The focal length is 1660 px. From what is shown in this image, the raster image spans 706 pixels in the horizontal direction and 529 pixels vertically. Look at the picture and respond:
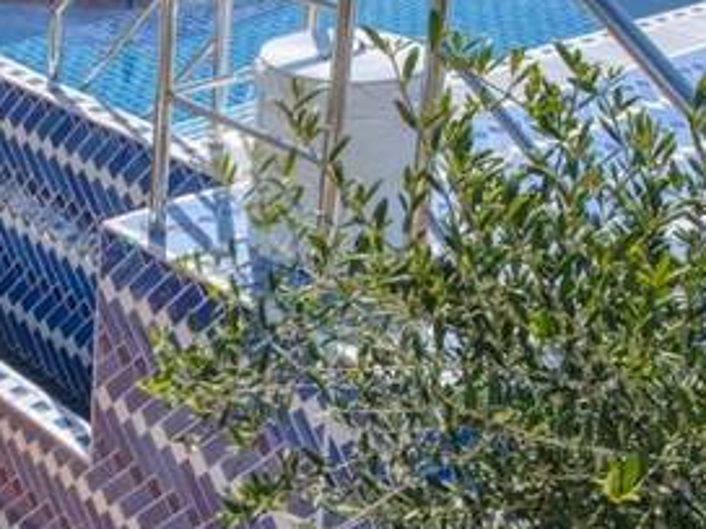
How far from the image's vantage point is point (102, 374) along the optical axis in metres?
3.59

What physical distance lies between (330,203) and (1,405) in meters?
1.37

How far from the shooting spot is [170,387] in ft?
6.05

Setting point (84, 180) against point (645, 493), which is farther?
point (84, 180)

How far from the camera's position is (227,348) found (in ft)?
6.15

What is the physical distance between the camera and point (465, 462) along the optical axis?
5.51 ft

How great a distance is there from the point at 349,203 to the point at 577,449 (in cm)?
41

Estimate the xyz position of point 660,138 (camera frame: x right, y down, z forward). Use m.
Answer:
(0.32, -0.13, 1.77)

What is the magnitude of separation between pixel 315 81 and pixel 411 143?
209 millimetres

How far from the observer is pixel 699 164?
170 centimetres

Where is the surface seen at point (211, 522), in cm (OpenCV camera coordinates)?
(-29, 52, 336)

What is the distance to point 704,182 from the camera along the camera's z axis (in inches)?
66.1

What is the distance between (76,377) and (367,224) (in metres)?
2.73

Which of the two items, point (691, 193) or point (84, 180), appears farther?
point (84, 180)

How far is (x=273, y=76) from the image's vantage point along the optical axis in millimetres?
3116

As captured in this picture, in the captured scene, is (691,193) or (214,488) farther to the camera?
(214,488)

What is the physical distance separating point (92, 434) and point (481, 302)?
214 cm

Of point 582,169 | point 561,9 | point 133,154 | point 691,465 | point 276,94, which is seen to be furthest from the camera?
point 561,9

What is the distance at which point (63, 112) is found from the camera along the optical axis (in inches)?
167

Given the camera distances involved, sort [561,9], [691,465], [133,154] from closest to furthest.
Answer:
[691,465], [133,154], [561,9]

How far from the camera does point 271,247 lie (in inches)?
98.5

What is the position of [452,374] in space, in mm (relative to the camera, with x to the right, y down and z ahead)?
(108, 121, 1836)

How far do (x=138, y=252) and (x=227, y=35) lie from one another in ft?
2.12
